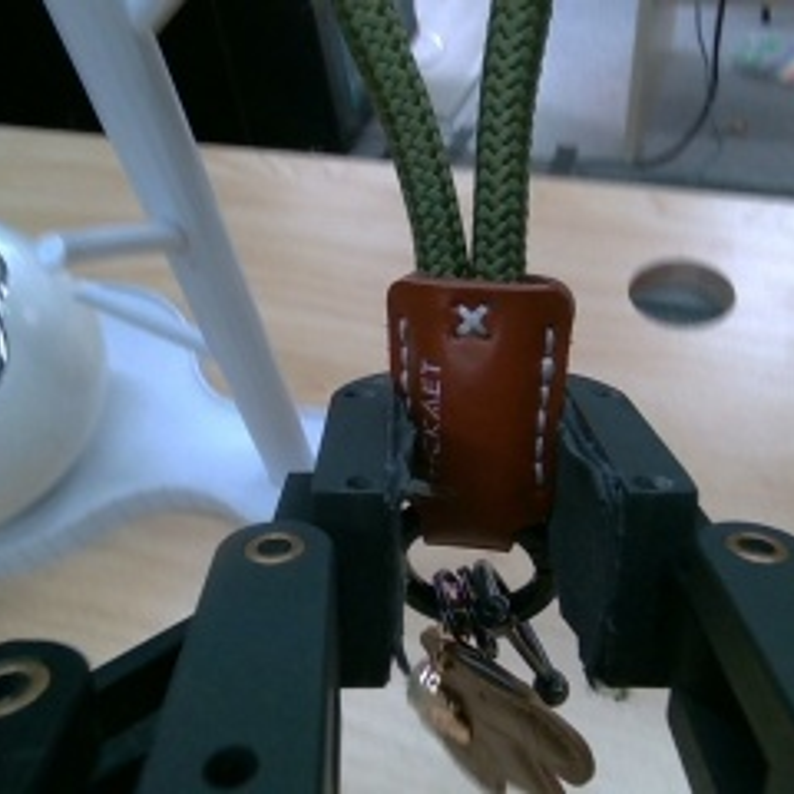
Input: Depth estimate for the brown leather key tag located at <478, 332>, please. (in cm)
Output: 8.5 cm
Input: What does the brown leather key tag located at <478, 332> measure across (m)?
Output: 0.019 m
